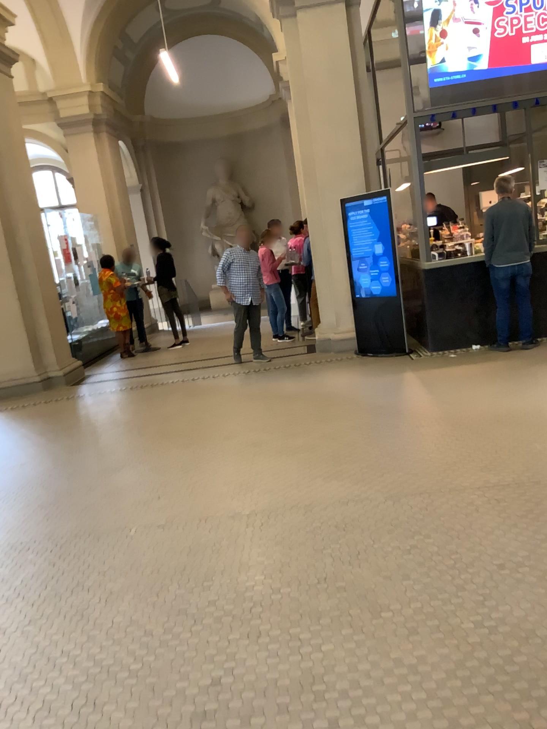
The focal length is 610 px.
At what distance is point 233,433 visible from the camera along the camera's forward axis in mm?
4844

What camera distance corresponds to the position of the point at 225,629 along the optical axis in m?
2.38

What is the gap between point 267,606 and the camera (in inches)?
98.0

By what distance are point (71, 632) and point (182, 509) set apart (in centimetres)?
111

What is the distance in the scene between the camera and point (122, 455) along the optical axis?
468 centimetres

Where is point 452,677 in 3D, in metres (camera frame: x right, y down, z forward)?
(0.57, 1.01, 1.97)

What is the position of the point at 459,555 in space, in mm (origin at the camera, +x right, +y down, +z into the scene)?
(795, 833, 2645)

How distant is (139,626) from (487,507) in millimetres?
1730

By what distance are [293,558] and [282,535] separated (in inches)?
9.5

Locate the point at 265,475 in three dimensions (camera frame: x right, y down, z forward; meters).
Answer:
(-0.06, 0.72, 3.88)

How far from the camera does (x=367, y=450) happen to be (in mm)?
4074

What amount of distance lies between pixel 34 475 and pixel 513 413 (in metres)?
3.47

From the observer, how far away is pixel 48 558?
3.18 meters

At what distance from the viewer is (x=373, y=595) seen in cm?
246

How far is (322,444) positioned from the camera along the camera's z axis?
430 centimetres

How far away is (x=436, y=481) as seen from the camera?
3430 millimetres

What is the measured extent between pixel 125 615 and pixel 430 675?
1.27 meters
